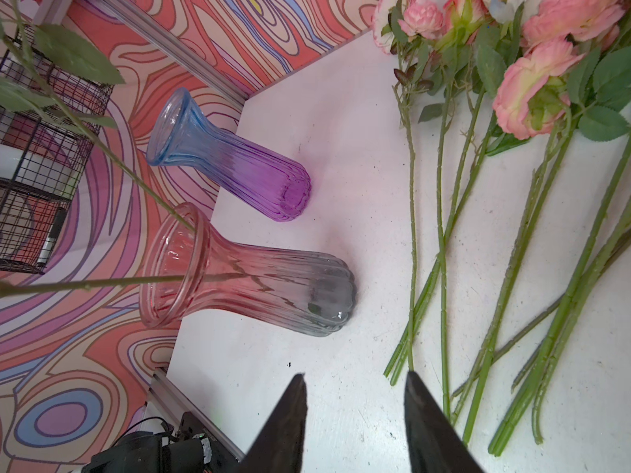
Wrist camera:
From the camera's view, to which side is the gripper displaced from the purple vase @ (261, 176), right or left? Right.
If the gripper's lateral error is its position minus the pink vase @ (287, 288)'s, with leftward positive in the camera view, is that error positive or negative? Negative.
